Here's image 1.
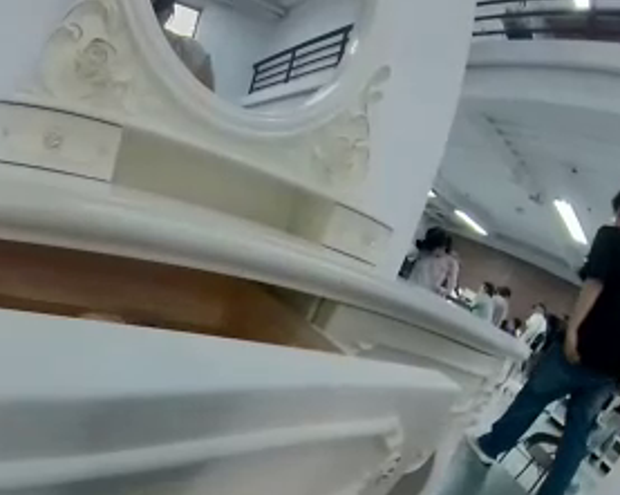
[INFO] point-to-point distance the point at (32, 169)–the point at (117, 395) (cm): 42
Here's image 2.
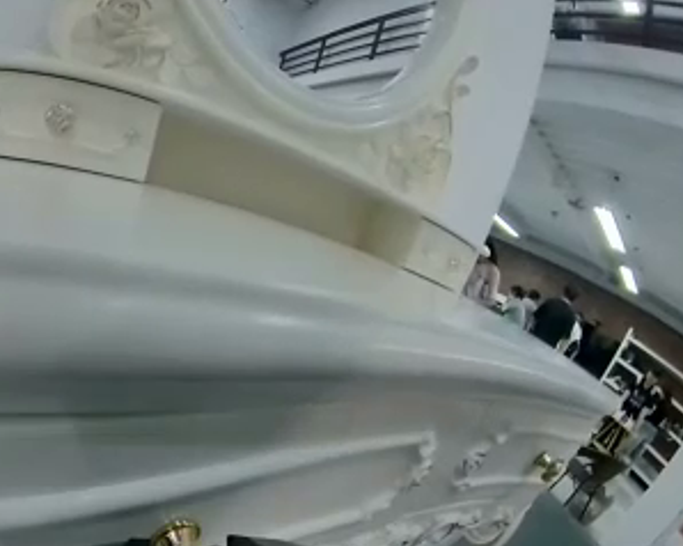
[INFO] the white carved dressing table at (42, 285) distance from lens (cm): 4
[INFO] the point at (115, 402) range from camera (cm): 7
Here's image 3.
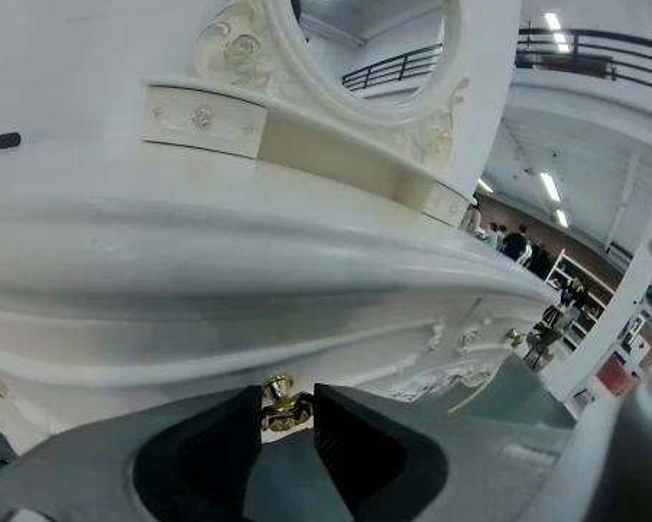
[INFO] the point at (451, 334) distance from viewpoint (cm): 21
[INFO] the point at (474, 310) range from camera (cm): 21
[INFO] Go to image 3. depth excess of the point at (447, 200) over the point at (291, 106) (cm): 22
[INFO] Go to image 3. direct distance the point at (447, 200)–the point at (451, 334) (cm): 41
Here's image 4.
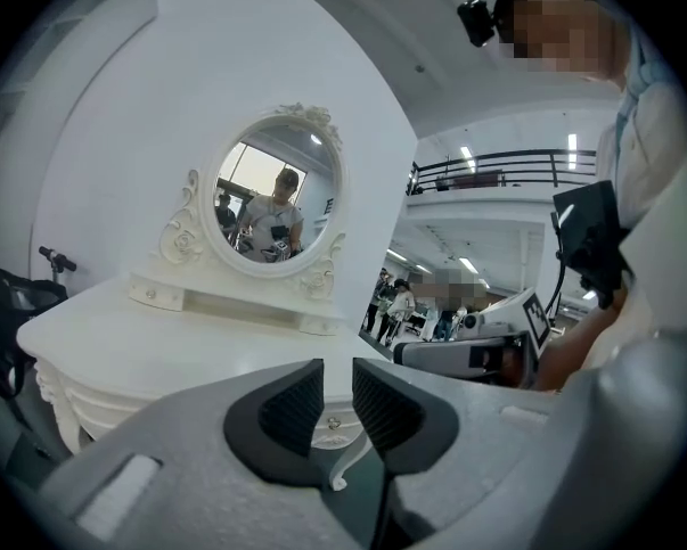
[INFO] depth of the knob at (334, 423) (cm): 35
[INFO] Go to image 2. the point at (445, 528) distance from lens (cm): 30
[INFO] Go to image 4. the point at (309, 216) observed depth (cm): 68
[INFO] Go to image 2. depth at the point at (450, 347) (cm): 13
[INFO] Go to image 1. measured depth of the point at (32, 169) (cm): 34
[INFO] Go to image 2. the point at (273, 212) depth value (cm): 47
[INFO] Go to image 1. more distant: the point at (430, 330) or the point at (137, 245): point at (430, 330)
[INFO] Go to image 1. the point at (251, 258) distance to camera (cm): 24
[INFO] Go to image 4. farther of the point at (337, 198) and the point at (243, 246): point at (337, 198)
